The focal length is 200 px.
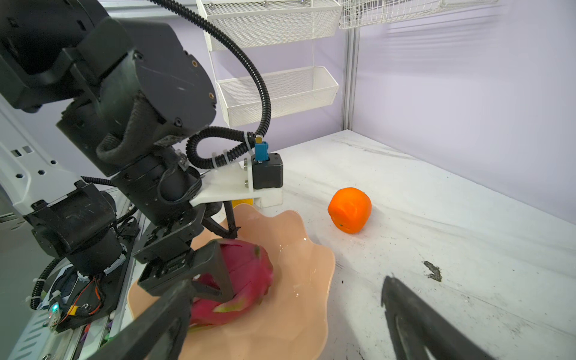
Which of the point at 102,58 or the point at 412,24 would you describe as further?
the point at 412,24

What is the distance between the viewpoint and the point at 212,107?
150 mm

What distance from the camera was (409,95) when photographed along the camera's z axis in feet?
1.872

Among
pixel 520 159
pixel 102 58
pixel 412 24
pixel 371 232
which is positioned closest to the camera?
pixel 102 58

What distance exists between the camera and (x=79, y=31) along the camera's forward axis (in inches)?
5.64

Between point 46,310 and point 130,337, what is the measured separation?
423mm

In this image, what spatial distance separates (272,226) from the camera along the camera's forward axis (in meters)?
0.348

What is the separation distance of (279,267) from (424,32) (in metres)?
0.610

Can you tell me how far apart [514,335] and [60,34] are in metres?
0.494

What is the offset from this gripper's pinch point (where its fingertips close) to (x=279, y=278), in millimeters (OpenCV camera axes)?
(-6, 95, 207)

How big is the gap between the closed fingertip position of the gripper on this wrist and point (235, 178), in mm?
127

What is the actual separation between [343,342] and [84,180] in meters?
0.420

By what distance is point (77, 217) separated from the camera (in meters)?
0.284

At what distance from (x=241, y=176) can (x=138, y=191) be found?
0.284 feet

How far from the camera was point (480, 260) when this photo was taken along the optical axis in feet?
1.004

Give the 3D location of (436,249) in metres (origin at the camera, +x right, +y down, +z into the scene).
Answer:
(0.248, 0.116, 0.329)

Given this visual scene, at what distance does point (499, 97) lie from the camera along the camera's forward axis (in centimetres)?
40.3

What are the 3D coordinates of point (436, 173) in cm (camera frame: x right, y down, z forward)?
(37.6, -0.1, 50.0)

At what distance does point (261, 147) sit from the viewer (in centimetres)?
19.2

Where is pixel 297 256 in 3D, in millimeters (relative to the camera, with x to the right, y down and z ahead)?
(19, 118, 307)

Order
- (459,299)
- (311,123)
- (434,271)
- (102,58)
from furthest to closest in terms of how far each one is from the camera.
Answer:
(311,123) → (434,271) → (459,299) → (102,58)

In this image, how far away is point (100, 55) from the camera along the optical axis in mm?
119

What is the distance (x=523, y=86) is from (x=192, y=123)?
1.853ft

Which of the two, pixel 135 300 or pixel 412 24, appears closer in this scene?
pixel 135 300

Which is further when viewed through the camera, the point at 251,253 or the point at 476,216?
the point at 476,216

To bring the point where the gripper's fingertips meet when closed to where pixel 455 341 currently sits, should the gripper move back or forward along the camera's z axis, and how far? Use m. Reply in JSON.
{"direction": "back", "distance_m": 0.036}

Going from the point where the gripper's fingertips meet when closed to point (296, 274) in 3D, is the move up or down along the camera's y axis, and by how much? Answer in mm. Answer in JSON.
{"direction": "down", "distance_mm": 87}
